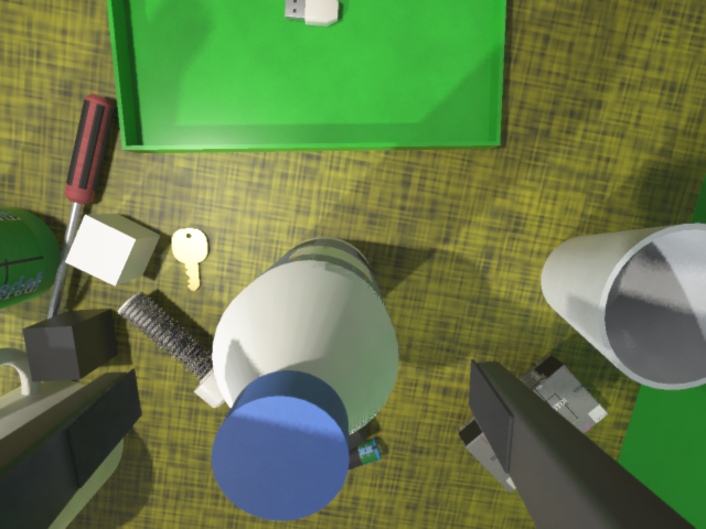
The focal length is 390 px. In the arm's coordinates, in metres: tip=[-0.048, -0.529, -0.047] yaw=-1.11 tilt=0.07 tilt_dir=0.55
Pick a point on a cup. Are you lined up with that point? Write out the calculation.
Cup: pixel (638, 301)
Where the gripper would land: (306, 381)
Error right in the image ~ 0.197 m
Error up in the image ~ -0.023 m, ignoring height (the point only appears above the landing spot because of the viewpoint)
Image right, in the arm's axes = (cos(yaw), sin(yaw)) = (cos(-1.11), sin(-1.11)) = (0.445, -0.896)
Image up, in the arm's axes = (-sin(yaw), cos(yaw)) = (0.896, 0.445)
Move = error right * image right + error up * image up = 0.197 * (0.445, -0.896) + (-0.023) * (0.896, 0.445) = (0.067, -0.187) m
Goal = tip + move = (-0.048, -0.529) + (0.067, -0.187) = (0.019, -0.716) m
Length of the move = sqrt(0.067**2 + (-0.187)**2) = 0.199 m
Lined up (within 0.02 m)? 0.199 >= 0.02, so no
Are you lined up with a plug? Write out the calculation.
Plug: pixel (312, 11)
Where the gripper would land: (306, 381)
Error right in the image ~ -0.005 m
Error up in the image ~ 0.154 m
Image right, in the arm's axes = (cos(yaw), sin(yaw)) = (cos(-1.11), sin(-1.11)) = (0.445, -0.896)
Image up, in the arm's axes = (-sin(yaw), cos(yaw)) = (0.896, 0.445)
Move = error right * image right + error up * image up = -0.005 * (0.445, -0.896) + 0.154 * (0.896, 0.445) = (0.136, 0.073) m
Goal = tip + move = (-0.048, -0.529) + (0.136, 0.073) = (0.088, -0.456) m
Length of the move = sqrt(0.136**2 + 0.073**2) = 0.154 m
Lined up (within 0.02 m)? 0.154 >= 0.02, so no
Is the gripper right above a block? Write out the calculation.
Block: pixel (113, 248)
Where the gripper would land: (306, 381)
Error right in the image ~ -0.125 m
Error up in the image ~ 0.020 m
Image right, in the arm's axes = (cos(yaw), sin(yaw)) = (cos(-1.11), sin(-1.11)) = (0.445, -0.896)
Image up, in the arm's axes = (-sin(yaw), cos(yaw)) = (0.896, 0.445)
Move = error right * image right + error up * image up = -0.125 * (0.445, -0.896) + 0.020 * (0.896, 0.445) = (-0.038, 0.121) m
Goal = tip + move = (-0.048, -0.529) + (-0.038, 0.121) = (-0.086, -0.408) m
Length of the move = sqrt((-0.038)**2 + 0.121**2) = 0.127 m
Lined up (within 0.02 m)? 0.127 >= 0.02, so no
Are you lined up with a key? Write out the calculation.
Key: pixel (191, 252)
Where the gripper would land: (306, 381)
Error right in the image ~ -0.092 m
Error up in the image ~ 0.013 m
Image right, in the arm's axes = (cos(yaw), sin(yaw)) = (cos(-1.11), sin(-1.11)) = (0.445, -0.896)
Image up, in the arm's axes = (-sin(yaw), cos(yaw)) = (0.896, 0.445)
Move = error right * image right + error up * image up = -0.092 * (0.445, -0.896) + 0.013 * (0.896, 0.445) = (-0.029, 0.088) m
Goal = tip + move = (-0.048, -0.529) + (-0.029, 0.088) = (-0.077, -0.441) m
Length of the move = sqrt((-0.029)**2 + 0.088**2) = 0.093 m
Lined up (within 0.02 m)? 0.093 >= 0.02, so no
